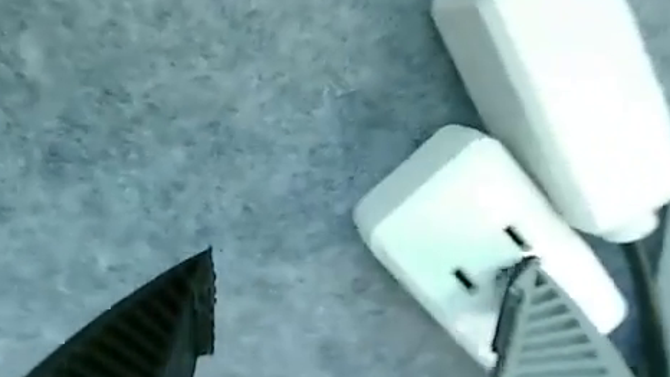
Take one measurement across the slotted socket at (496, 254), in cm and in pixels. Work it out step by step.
Actual size ≈ 3.1 cm
Opposite edges: (427, 313), (551, 208)
Apparent size = √((551 - 427)² + (313 - 208)²) = 162 px
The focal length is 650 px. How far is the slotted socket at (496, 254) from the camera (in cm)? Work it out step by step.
Depth = focal length × actual size / apparent size = 650 × 3.1 / 162 = 12.4 cm
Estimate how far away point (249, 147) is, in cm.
13.5
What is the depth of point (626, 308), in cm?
14.0
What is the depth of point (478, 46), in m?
0.118
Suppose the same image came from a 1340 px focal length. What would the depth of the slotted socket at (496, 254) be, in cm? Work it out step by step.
Depth = focal length × actual size / apparent size = 1340 × 3.1 / 162 = 25.6 cm
